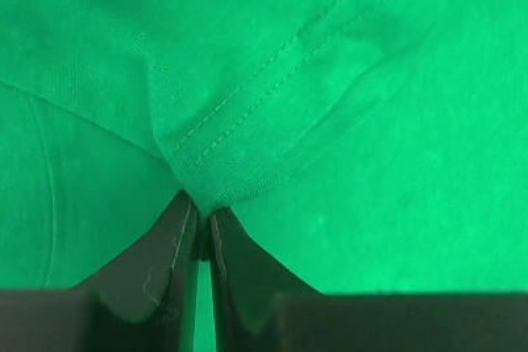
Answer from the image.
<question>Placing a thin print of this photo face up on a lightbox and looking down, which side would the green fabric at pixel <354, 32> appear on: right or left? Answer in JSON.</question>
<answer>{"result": "right"}</answer>
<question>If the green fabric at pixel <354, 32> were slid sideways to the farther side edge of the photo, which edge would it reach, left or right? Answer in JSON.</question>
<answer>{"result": "left"}</answer>
